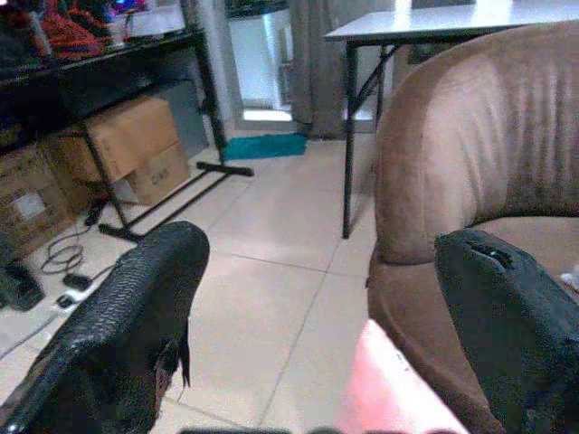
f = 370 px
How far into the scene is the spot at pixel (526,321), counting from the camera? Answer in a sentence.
The depth of the spot at pixel (526,321) is 67 millimeters.
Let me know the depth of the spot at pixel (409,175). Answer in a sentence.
From the lens, the spot at pixel (409,175) is about 627 millimeters away.
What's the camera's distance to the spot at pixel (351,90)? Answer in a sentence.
Seen from the camera, the spot at pixel (351,90) lies at a depth of 1084 millimeters.
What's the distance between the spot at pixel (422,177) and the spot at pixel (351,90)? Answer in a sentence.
In the real scene, the spot at pixel (422,177) and the spot at pixel (351,90) are separated by 550 millimeters, point to point.
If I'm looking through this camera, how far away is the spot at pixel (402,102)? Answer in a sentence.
Relative to the camera, the spot at pixel (402,102) sits at a depth of 688 millimeters.
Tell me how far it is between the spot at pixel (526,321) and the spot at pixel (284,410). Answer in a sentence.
The Euclidean distance from the spot at pixel (526,321) to the spot at pixel (284,410) measures 922 millimeters.
